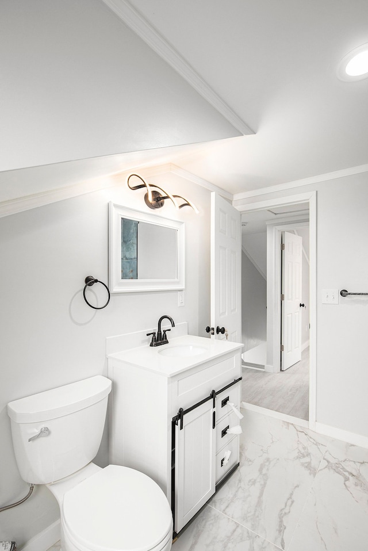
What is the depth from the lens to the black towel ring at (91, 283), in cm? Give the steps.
Edge pixels: (96, 278), (96, 310)
Real size across the line of sight ≈ 17.3 cm
Apparent size = 310 - 278 = 32 px
Focal length ≈ 280 px
Depth = focal length · real size / apparent size = 280 · 17.3 / 32 = 151.4 cm
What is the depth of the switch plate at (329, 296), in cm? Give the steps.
Edge pixels: (321, 295), (339, 295)
Real size across the line of sight ≈ 14.9 cm
Apparent size = 339 - 321 = 18 px
Depth = focal length · real size / apparent size = 280 · 14.9 / 18 = 231.8 cm
